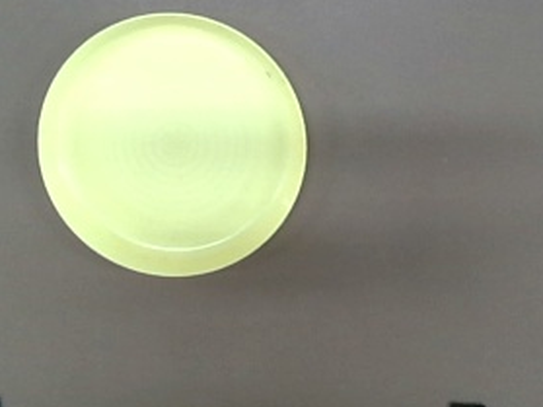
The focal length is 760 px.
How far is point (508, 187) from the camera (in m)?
0.543
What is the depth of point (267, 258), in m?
0.552
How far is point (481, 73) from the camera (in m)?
0.528
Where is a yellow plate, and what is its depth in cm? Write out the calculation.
Pixel: (170, 121)
Edge pixels: (39, 145), (306, 145)
Size in the image = 306 - 39 = 267 px
True size ≈ 18.6 cm
Depth = focal length · true size / size in the image = 760 · 18.6 / 267 = 52.9 cm
